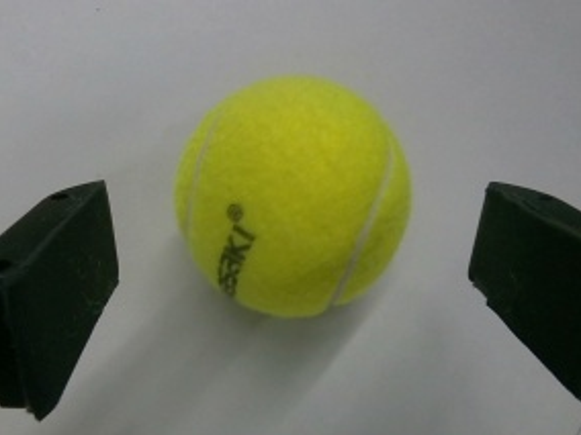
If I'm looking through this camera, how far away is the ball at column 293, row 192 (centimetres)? 9.9 centimetres
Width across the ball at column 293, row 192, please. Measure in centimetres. 6.0 centimetres
